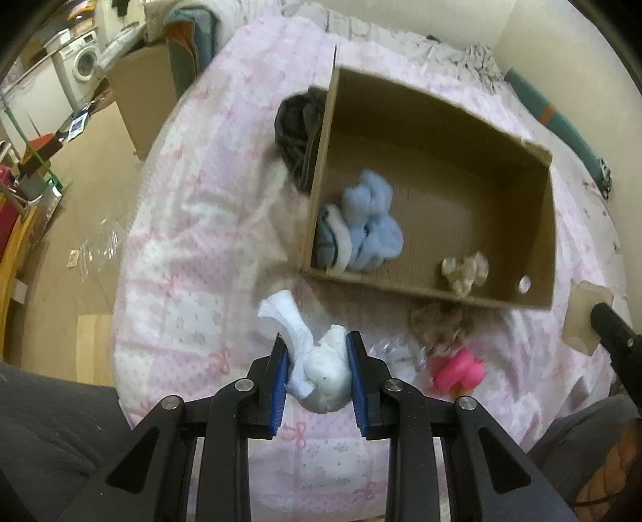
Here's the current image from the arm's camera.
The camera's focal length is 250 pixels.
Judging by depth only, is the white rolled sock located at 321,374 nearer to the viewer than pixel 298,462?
yes
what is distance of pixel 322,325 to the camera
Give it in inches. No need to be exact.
approximately 8 inches
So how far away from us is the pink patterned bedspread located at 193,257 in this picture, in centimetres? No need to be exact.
approximately 21 centimetres
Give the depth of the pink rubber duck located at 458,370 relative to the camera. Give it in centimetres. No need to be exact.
approximately 19 centimetres
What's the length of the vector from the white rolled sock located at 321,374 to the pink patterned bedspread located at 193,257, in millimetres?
approximately 180 millimetres
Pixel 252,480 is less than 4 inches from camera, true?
no
